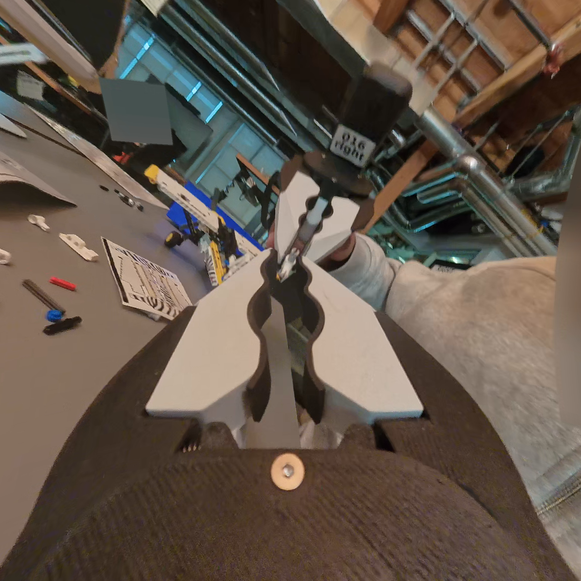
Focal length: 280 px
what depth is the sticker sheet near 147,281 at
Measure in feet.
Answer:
1.0 feet
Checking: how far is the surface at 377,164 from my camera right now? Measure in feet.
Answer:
13.6 feet
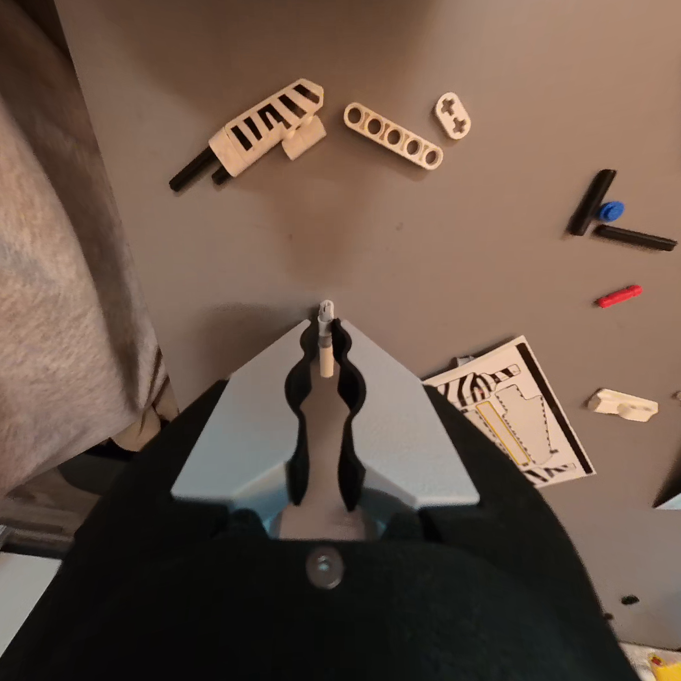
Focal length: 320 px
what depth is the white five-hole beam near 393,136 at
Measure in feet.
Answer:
0.4 feet
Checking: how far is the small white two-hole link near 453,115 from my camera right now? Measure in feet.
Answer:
0.4 feet
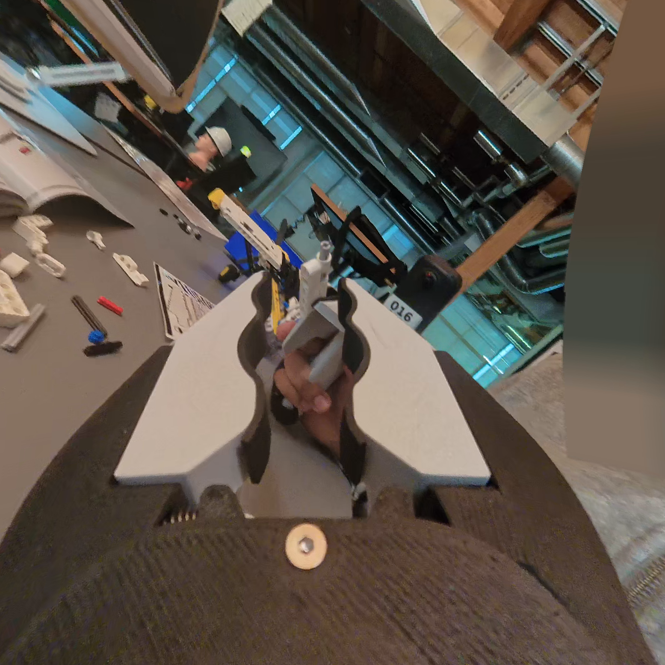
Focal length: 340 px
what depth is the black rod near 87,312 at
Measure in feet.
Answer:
0.6 feet
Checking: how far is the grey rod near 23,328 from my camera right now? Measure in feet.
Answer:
0.5 feet
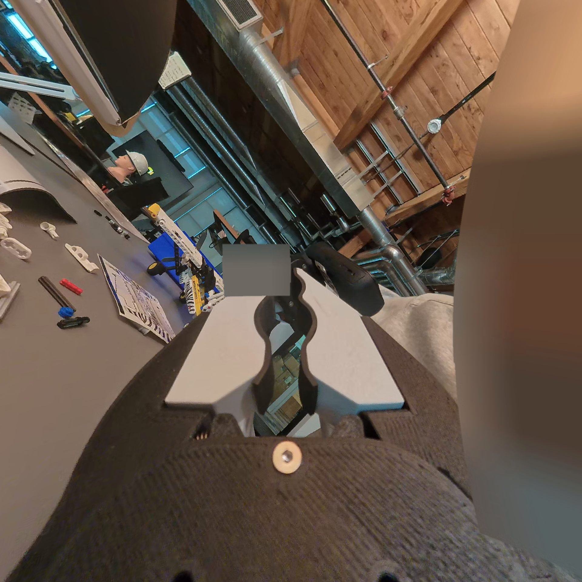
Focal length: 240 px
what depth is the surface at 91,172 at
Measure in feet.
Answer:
6.5 feet
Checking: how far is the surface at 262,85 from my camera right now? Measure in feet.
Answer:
9.0 feet
